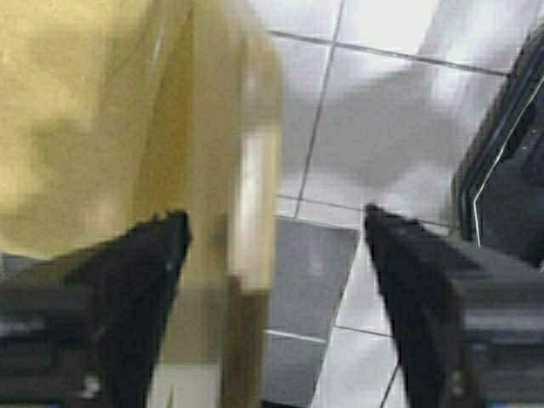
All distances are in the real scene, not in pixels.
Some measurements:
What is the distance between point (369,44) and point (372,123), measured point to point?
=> About 12.3 cm apart.
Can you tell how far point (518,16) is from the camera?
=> That's 76.0 cm.
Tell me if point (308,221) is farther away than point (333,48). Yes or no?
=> yes
